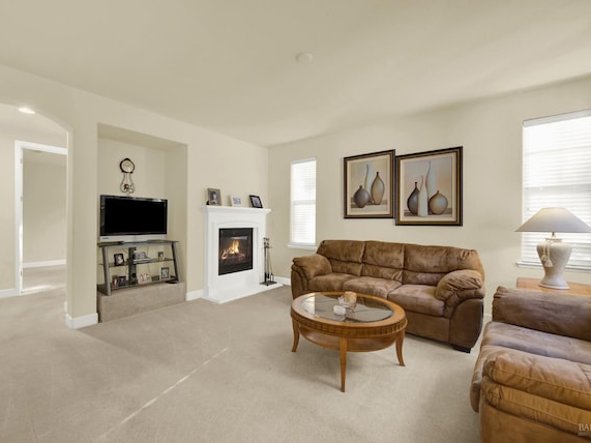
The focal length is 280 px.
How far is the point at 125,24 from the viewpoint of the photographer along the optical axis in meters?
2.09

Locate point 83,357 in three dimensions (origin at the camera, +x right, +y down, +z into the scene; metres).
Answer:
(-1.89, 1.21, 2.45)

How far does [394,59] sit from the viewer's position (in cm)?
263

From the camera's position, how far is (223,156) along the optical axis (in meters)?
4.83

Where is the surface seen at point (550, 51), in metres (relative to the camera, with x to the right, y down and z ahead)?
(2.17, -1.46, 2.53)

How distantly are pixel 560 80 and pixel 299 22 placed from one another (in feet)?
9.37

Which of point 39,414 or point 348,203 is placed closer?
point 39,414

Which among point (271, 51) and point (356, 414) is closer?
point (356, 414)

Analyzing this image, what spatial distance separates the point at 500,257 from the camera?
11.4ft

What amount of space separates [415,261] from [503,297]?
145cm

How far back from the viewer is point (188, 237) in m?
4.25

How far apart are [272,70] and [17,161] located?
4472mm

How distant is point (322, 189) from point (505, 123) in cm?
259

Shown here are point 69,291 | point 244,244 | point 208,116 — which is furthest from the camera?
point 244,244

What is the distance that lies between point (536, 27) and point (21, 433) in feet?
14.4

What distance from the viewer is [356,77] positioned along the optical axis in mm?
2940

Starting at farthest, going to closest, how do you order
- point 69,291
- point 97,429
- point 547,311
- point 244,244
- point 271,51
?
point 244,244, point 69,291, point 271,51, point 547,311, point 97,429

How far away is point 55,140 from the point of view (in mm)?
4667

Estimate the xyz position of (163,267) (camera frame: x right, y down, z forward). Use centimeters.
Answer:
(-206, 71, 431)

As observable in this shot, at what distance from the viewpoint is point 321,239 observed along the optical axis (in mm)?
4970

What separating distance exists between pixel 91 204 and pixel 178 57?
197cm

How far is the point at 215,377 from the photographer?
220 cm
